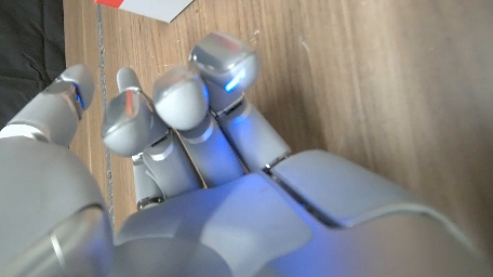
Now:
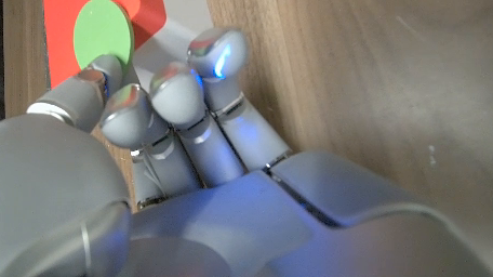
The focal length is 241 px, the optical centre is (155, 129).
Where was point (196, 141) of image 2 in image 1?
moved
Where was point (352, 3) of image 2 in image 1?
out of view
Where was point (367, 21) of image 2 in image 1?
out of view
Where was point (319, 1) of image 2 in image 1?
out of view
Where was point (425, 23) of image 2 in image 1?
out of view
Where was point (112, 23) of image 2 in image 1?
out of view
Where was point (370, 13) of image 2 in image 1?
out of view
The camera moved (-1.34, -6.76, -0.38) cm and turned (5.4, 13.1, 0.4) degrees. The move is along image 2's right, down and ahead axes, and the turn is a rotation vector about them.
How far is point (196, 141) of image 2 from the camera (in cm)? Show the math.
Match in image 1: it moved, so can't triangulate
Depth: about 9.2 cm
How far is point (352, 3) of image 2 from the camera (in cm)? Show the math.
Match in image 1: out of view, so can't triangulate
Depth: about 12.8 cm
